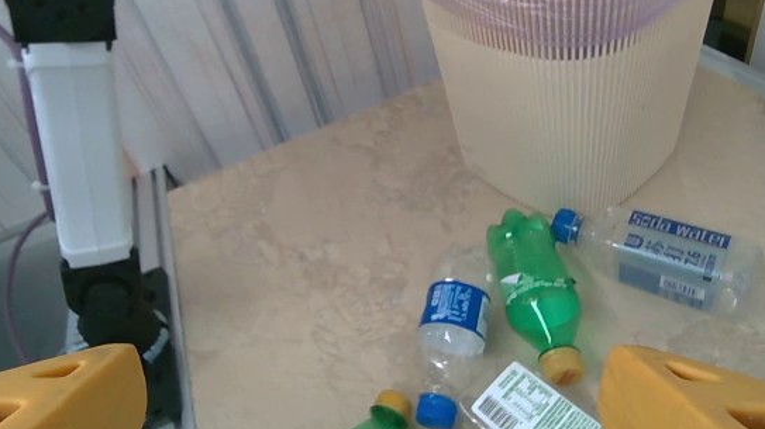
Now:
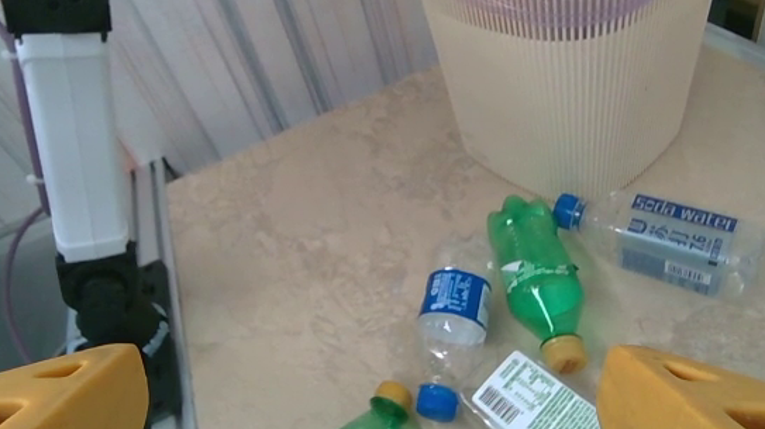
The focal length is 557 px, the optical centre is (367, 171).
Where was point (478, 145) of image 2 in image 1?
[478, 159]
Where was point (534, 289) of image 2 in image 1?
[533, 301]
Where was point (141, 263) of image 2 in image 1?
[143, 270]
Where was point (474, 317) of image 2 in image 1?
[473, 328]
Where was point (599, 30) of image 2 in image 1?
[599, 50]
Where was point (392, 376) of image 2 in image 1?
[392, 385]
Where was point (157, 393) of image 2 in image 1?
[156, 398]
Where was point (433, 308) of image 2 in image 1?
[433, 319]
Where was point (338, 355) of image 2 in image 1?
[338, 364]
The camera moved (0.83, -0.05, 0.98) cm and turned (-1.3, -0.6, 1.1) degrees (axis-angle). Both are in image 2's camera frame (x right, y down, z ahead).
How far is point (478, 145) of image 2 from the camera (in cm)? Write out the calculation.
Match in image 1: (478, 159)
Lens distortion: small
With the camera's turn undone = (478, 159) rotated by (1.3, 0.6, -1.1) degrees = (484, 144)
Shift in x = 484 - 478 = 6 px, too small to triangulate
Estimated depth ≈ 60.6 cm
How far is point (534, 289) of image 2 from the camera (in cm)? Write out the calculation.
Match in image 1: (533, 301)
Lens distortion: small
With the camera's turn undone = (533, 301) rotated by (1.3, 0.6, -1.1) degrees = (541, 285)
Shift in x = 541 - 534 = 7 px, too small to triangulate
Estimated depth ≈ 43.7 cm
